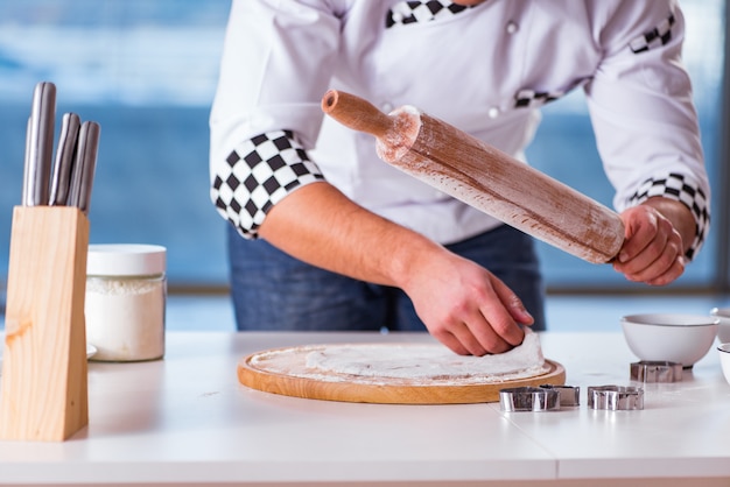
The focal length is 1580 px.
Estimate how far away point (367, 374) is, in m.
1.623
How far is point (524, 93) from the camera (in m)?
2.221
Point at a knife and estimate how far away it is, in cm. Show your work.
Position in the image: (40, 146)
Opposite edges: (34, 205), (46, 82)
Size in the image = sqrt((46 - 34)**2 + (205 - 82)**2) = 124 px
Real size ~ 11.3 cm
Distance = focal length * real size / size in the image = 1580 * 11.3 / 124 = 144.0 cm
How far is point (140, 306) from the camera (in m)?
1.809
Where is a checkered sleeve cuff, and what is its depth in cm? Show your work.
Position in the image: (260, 178)
Opposite edges: (220, 213), (299, 143)
Size in the image = sqrt((299 - 220)**2 + (213 - 143)**2) = 106 px
Real size ~ 12.8 cm
Distance = focal length * real size / size in the image = 1580 * 12.8 / 106 = 190.8 cm
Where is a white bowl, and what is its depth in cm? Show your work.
Position in the image: (669, 336)
Opposite edges: (624, 334), (716, 336)
Size in the image = sqrt((716 - 624)**2 + (336 - 334)**2) = 92 px
Real size ~ 10.4 cm
Distance = focal length * real size / size in the image = 1580 * 10.4 / 92 = 178.6 cm
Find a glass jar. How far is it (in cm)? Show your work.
Position in the image: (126, 301)
Opposite edges: (126, 244), (126, 360)
Size in the image = 360 - 244 = 116 px
Real size ~ 13.3 cm
Distance = focal length * real size / size in the image = 1580 * 13.3 / 116 = 181.2 cm
